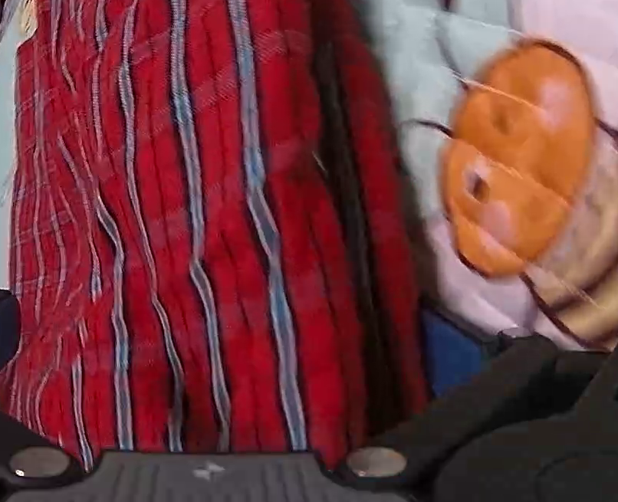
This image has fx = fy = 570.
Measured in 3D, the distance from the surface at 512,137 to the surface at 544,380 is 63 millimetres.
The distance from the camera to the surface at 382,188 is 145 millimetres.
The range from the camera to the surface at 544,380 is 84 millimetres.
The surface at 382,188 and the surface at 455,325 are 42 millimetres apart.
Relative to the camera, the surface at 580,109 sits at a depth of 113 millimetres.
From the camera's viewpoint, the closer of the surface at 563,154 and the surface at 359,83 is the surface at 563,154.
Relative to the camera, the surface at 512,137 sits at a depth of 126 millimetres.
